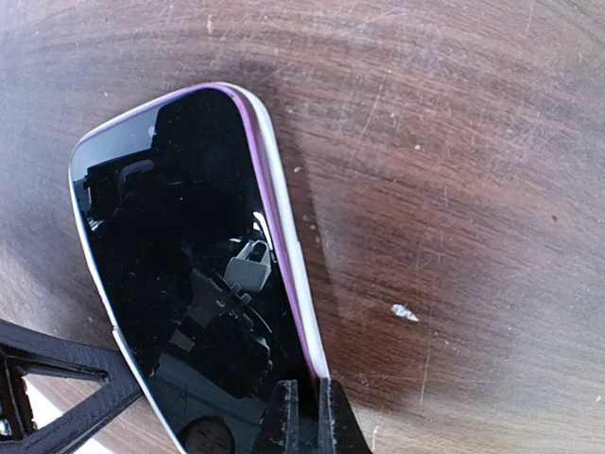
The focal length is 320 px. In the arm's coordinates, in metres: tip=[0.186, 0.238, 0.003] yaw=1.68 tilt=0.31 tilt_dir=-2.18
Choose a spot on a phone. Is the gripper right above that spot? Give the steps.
Phone: pixel (181, 200)
Spot straight below the gripper: (312, 396)
Offset right in the image ≈ -0.030 m
Offset up in the image ≈ 0.063 m
Image right, in the arm's axes = (cos(yaw), sin(yaw)) = (cos(1.68), sin(1.68)) = (-0.109, 0.994)
Image up, in the arm's axes = (-sin(yaw), cos(yaw)) = (-0.994, -0.109)
Move = offset right × image right + offset up × image up = -0.030 × (-0.109, 0.994) + 0.063 × (-0.994, -0.109) = (-0.059, -0.037) m
Goal = tip + move = (0.186, 0.238) + (-0.059, -0.037) = (0.127, 0.201) m
Length of the move = √((-0.059)² + (-0.037)²) = 0.070 m
Lined up (within 0.02 m)? 0.070 ≥ 0.02, so no
